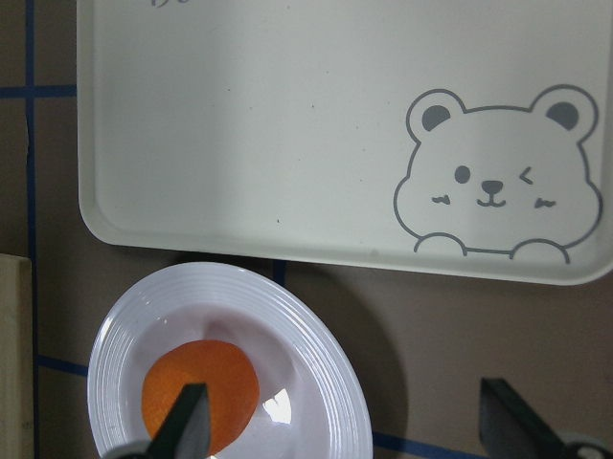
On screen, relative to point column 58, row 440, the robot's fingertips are higher.
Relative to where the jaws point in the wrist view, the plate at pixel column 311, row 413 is 83 mm down.
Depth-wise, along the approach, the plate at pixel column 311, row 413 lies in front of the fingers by 135 mm.
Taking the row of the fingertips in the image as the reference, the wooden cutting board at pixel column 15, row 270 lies above it.
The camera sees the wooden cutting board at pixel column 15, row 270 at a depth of 393 mm.
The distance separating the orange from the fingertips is 146 mm.
